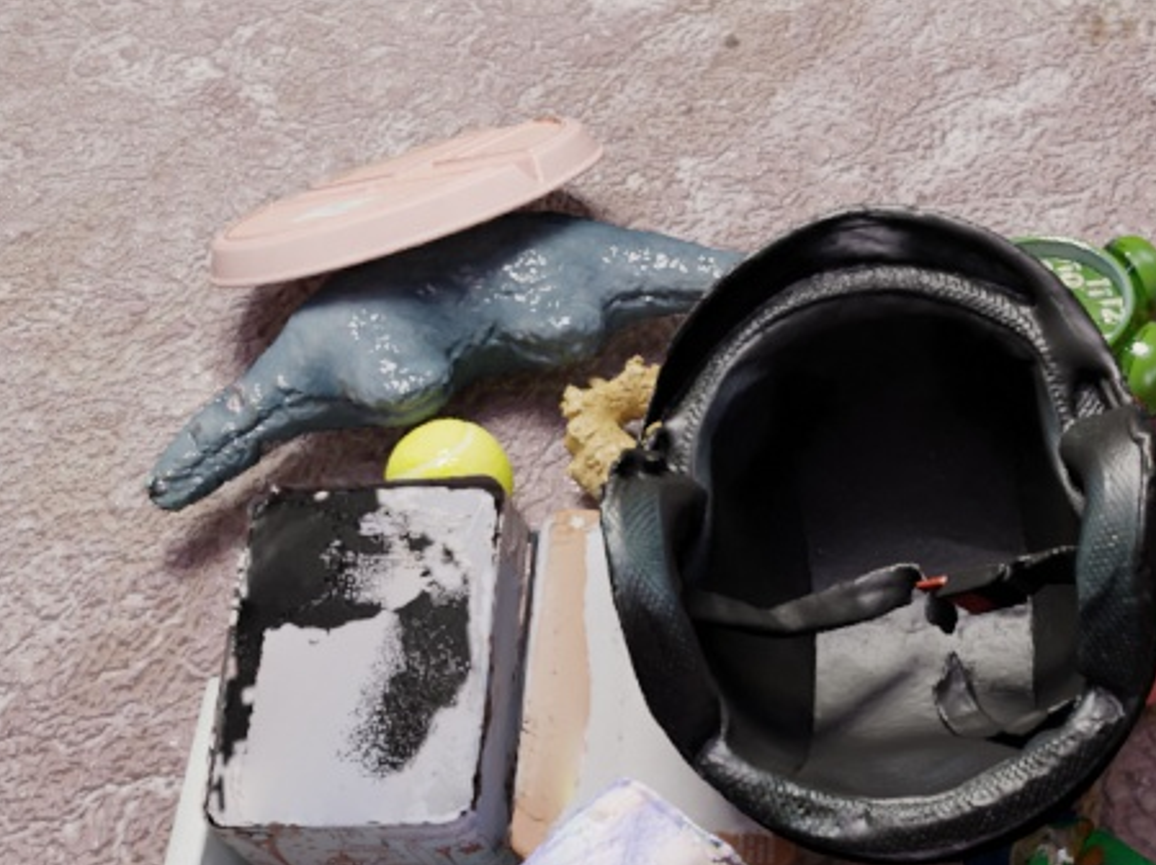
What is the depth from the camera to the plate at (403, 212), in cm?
131.0
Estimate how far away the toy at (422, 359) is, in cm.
126.9
